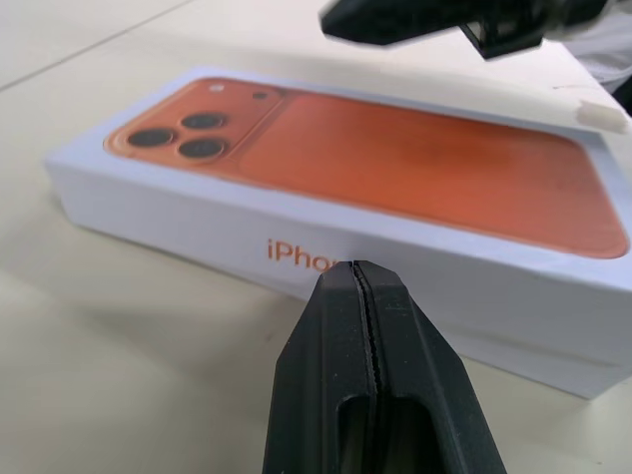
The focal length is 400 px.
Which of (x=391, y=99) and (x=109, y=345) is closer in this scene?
(x=109, y=345)

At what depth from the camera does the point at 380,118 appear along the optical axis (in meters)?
0.15

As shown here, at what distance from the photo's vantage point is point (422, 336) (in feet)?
0.21

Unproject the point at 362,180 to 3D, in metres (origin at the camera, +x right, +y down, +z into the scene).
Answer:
(0.013, -0.016, 0.112)

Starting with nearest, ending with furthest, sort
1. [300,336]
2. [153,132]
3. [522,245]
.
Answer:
[300,336] → [522,245] → [153,132]

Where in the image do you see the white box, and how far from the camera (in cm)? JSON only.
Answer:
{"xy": [556, 341], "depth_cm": 10.0}

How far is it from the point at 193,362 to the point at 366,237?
6.2cm

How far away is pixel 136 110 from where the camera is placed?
0.474 feet

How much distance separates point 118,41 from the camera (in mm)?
287

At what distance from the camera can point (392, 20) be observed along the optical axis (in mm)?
163

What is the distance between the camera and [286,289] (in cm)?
12.1

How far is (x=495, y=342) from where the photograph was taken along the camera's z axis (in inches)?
4.17

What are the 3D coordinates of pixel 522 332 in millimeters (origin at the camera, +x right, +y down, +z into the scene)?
(53, 25, 101)

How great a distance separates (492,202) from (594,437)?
0.251 ft

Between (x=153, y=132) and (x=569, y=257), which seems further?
(x=153, y=132)

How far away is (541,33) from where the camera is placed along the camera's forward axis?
16.8 cm

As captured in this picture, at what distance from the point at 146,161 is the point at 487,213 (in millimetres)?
98
